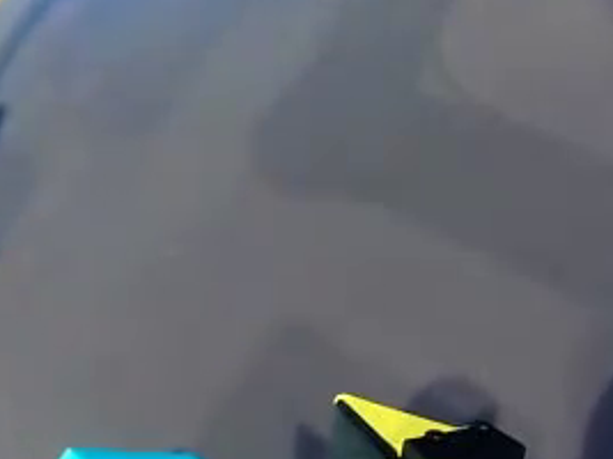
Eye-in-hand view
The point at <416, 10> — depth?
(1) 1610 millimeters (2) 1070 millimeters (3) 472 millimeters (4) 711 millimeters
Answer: (3) 472 millimeters
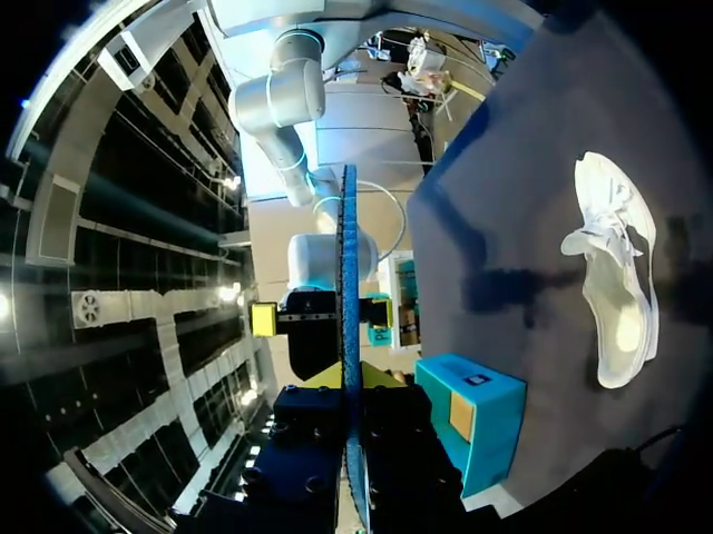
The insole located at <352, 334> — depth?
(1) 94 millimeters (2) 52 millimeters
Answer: (1) 94 millimeters
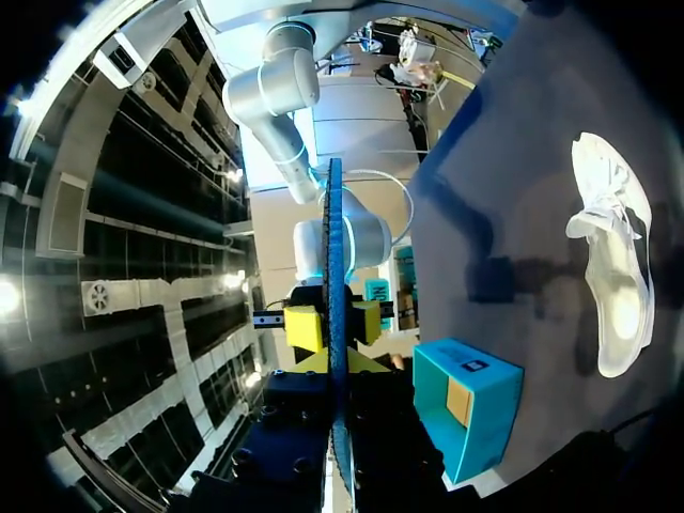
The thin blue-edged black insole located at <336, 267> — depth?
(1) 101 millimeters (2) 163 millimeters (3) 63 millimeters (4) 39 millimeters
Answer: (1) 101 millimeters
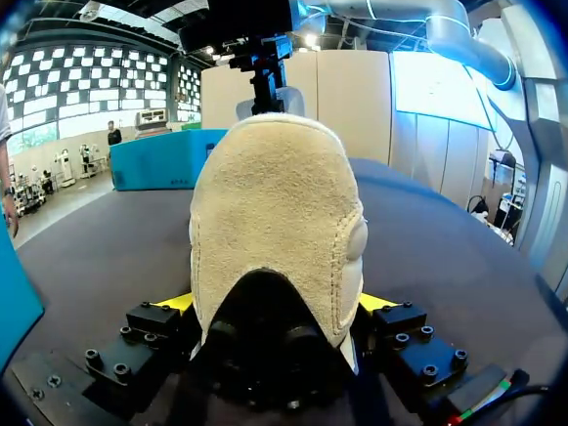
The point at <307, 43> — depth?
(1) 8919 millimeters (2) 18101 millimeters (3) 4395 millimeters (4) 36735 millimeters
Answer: (3) 4395 millimeters
